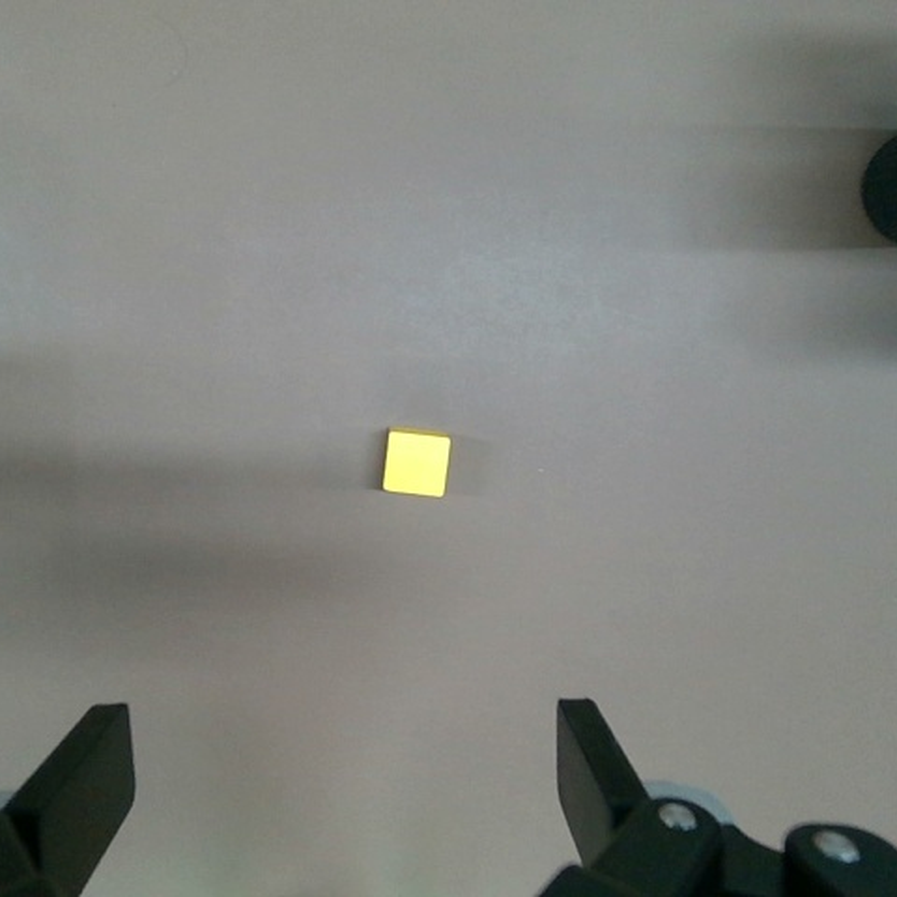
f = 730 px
Prompt: Relative to the hand, does the small bright yellow cube @ <419, 453> fall on the left or right? Tell me briefly.
Response: The answer is right.

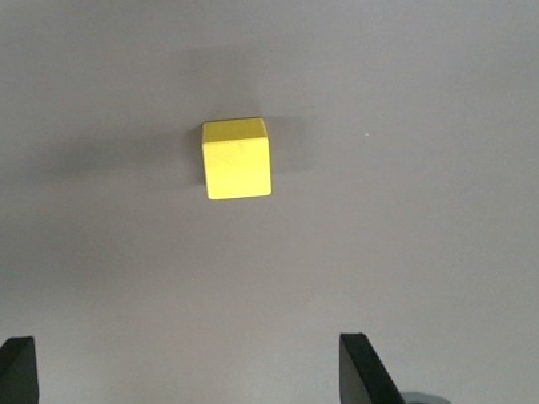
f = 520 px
Prompt: Relative to the hand, does the small bright yellow cube @ <236, 145> fall on the left or right? Tell me briefly.
Response: The answer is right.

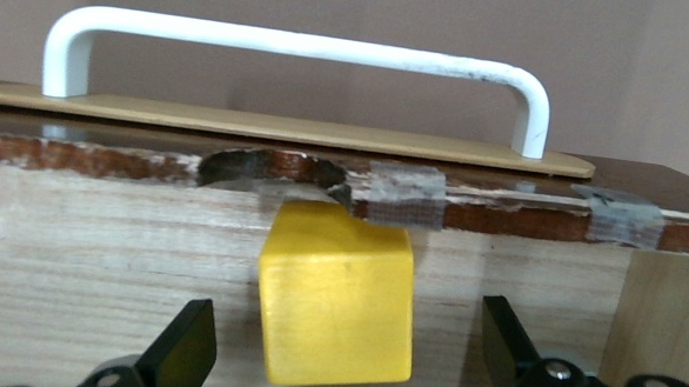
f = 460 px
Prompt: Relative to the hand, does the white handle @ <72, 34> fall on the left or right? Tell me briefly.
Response: The answer is left.

